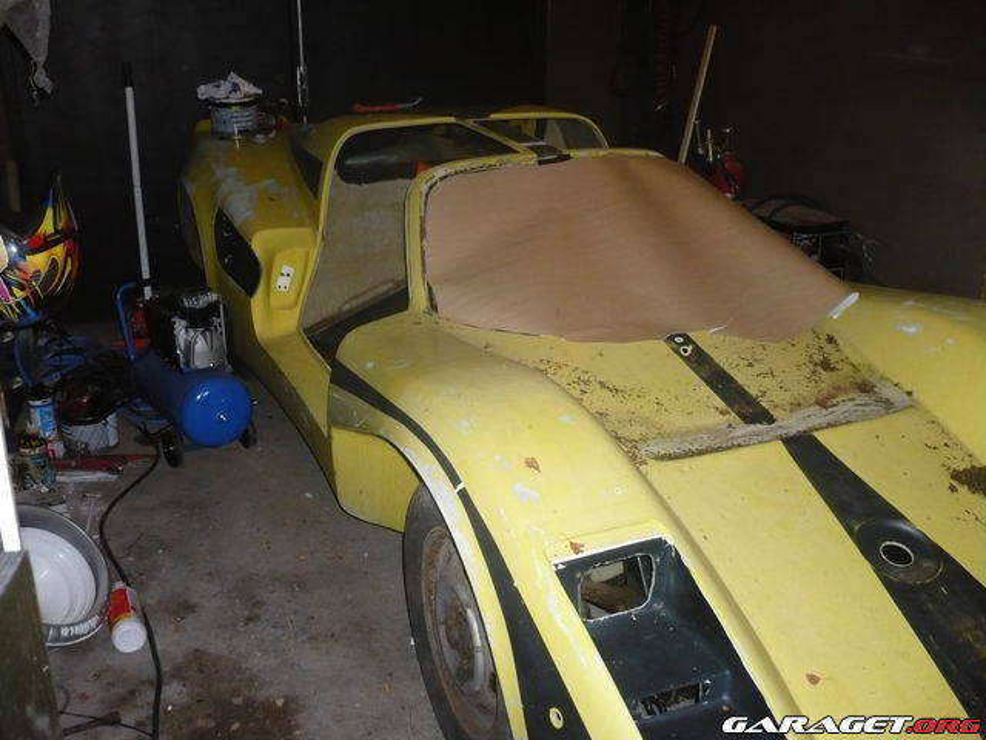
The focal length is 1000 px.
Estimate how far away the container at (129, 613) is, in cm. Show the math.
Opposite edges: (116, 582), (133, 653)
True size ≈ 18.7 cm
Size in pixels = √((133 − 116)² + (653 − 582)²) = 73 px
Distance from the camera = focal length × true size / size in pixels = 1000 × 18.7 / 73 = 256.2 cm
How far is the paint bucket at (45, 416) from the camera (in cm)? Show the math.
Opposite edges: (38, 385), (46, 440)
True size ≈ 21.3 cm
Size in pixels = √((46 − 38)² + (440 − 385)²) = 56 px
Distance from the camera = focal length × true size / size in pixels = 1000 × 21.3 / 56 = 380.4 cm
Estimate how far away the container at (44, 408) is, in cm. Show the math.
Opposite edges: (40, 384), (47, 440)
True size ≈ 21.9 cm
Size in pixels = √((47 − 40)² + (440 − 384)²) = 56 px
Distance from the camera = focal length × true size / size in pixels = 1000 × 21.9 / 56 = 391.1 cm
